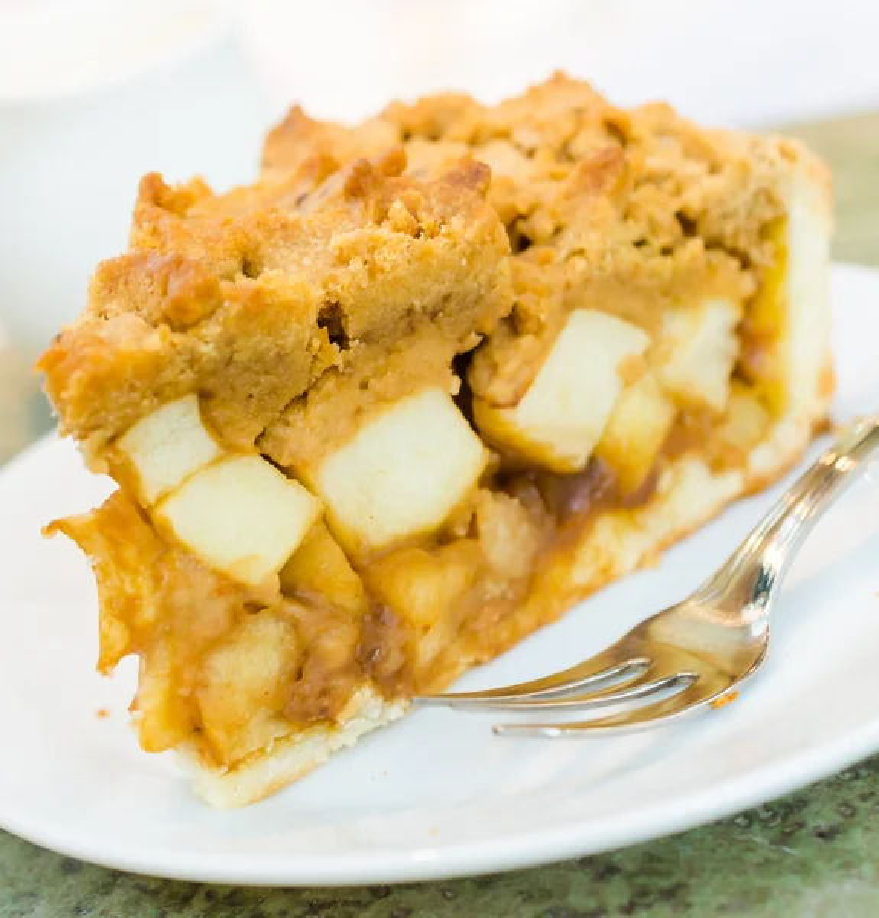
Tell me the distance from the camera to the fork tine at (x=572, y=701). 8.0 in
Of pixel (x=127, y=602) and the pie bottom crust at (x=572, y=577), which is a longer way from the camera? the pie bottom crust at (x=572, y=577)
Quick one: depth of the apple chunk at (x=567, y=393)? 9.3 in
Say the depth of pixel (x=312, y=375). 8.5 in
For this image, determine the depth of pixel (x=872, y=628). 8.4 in
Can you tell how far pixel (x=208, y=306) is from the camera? 8.0 in
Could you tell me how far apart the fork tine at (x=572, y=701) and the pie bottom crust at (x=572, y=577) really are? 1.6 in
